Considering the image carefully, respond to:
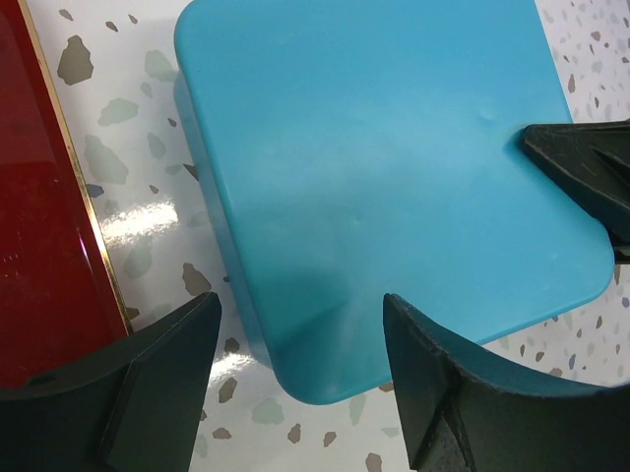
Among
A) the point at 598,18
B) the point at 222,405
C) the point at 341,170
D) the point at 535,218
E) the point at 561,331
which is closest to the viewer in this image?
the point at 341,170

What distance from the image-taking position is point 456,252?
176mm

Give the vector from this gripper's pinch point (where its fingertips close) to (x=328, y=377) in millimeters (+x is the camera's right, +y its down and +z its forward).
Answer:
(11, 32, 8)

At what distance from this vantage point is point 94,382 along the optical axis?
6.7cm

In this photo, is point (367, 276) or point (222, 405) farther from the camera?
point (222, 405)

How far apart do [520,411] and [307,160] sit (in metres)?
0.13

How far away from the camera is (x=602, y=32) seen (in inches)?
17.35

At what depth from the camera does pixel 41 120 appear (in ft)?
0.58

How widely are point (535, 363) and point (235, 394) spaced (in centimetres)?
27.0

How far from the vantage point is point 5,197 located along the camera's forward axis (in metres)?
0.17

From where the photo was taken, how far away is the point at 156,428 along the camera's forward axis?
0.296 ft

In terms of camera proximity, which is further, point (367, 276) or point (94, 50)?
point (94, 50)

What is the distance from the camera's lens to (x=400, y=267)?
0.17m

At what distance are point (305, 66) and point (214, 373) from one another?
161mm

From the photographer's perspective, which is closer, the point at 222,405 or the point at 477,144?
the point at 477,144

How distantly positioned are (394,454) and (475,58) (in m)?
0.25

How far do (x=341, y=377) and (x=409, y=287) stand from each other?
4.8 cm

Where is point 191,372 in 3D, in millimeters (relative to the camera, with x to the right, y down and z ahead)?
(-39, 40, 115)

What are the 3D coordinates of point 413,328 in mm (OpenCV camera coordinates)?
(26, 25, 106)

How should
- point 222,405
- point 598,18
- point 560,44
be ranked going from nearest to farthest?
point 222,405 < point 560,44 < point 598,18

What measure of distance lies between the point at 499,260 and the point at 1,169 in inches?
9.05

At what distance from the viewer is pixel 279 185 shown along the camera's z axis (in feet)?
0.51

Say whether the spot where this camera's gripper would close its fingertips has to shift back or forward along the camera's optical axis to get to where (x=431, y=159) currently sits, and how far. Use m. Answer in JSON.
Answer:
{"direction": "forward", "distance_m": 0.028}

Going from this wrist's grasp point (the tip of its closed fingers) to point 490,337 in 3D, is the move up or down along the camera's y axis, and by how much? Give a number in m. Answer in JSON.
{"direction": "down", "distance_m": 0.021}

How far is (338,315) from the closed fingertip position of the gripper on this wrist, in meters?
0.02

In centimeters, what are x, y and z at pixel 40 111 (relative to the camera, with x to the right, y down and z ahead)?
(-13.0, -5.9, 17.5)

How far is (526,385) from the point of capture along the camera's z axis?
6.5 centimetres
